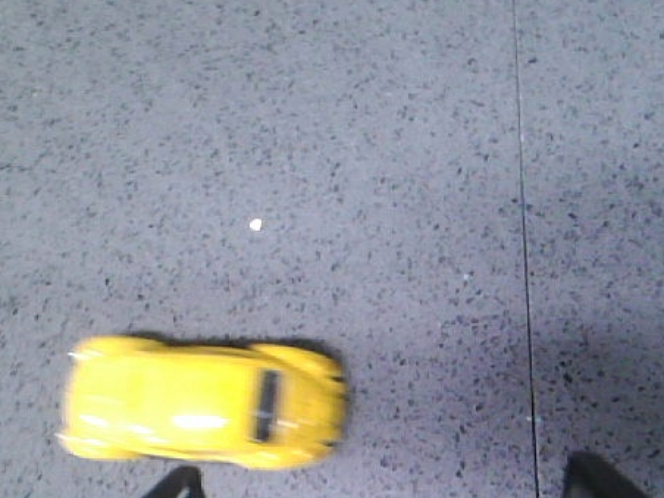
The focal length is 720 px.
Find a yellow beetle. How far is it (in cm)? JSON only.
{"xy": [262, 406], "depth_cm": 25.9}
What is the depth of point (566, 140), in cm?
28.8
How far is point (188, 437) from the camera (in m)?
0.26
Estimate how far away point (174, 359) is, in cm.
26.9
